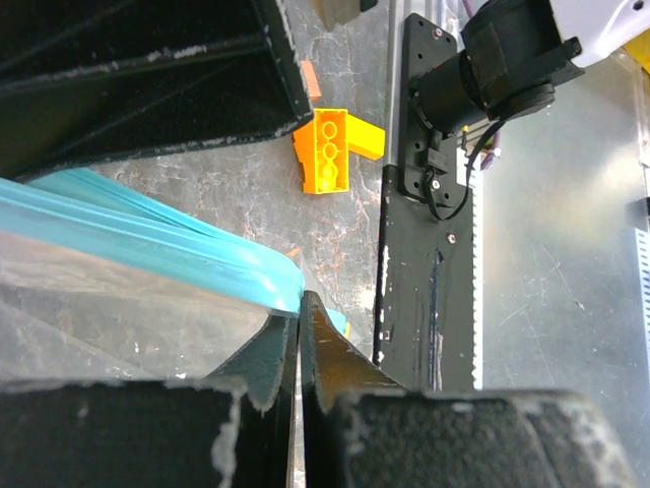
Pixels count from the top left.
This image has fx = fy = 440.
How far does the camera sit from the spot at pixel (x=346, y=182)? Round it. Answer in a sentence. In this image, the depth of the spot at pixel (x=346, y=182) is roughly 14 in.
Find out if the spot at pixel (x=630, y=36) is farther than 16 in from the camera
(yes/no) No.
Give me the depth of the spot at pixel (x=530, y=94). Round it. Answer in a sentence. The estimated depth of the spot at pixel (x=530, y=94) from the camera is 13 in.
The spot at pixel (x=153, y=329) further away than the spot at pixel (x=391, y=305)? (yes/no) No.
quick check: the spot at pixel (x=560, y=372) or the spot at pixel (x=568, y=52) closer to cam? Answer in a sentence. When the spot at pixel (x=560, y=372) and the spot at pixel (x=568, y=52) are compared by distance to the camera, the closer is the spot at pixel (x=568, y=52).
